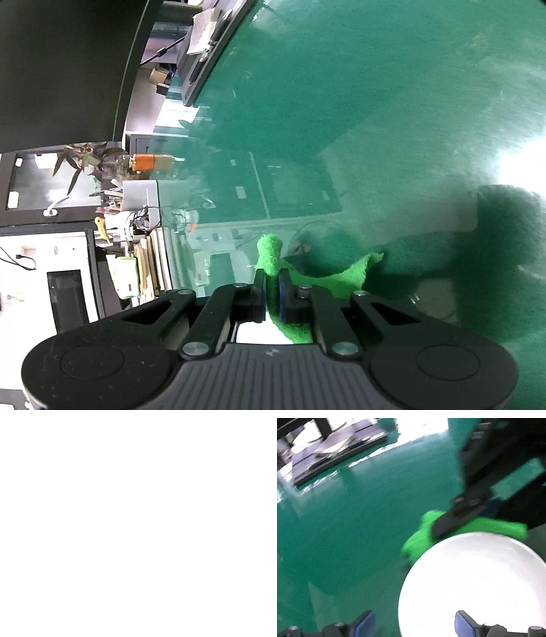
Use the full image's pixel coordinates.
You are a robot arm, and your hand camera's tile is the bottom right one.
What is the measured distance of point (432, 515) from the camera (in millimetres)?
191

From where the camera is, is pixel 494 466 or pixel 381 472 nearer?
pixel 494 466

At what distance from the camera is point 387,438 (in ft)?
1.420

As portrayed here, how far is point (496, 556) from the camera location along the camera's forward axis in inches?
5.70

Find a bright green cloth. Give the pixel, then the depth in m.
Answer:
(427,535), 0.182 m

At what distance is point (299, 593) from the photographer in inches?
8.81

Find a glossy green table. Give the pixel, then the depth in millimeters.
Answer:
(327, 537), 272 millimeters

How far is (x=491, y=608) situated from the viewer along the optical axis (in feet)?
0.451

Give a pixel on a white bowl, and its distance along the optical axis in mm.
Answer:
[480, 595], 141 mm

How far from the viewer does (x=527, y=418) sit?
0.305ft

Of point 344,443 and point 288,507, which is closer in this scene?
point 288,507

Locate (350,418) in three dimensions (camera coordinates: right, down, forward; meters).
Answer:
(-0.253, -0.467, 0.782)

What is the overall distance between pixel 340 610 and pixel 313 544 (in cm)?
11.4

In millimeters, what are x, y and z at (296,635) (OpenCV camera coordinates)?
(-52, 46, 75)

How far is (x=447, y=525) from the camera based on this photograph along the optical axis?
16.0 centimetres

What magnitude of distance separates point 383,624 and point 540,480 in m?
0.185

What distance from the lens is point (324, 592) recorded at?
217mm

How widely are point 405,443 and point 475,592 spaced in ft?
1.108

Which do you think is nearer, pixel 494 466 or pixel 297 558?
pixel 494 466

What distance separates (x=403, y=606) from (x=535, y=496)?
0.413 ft
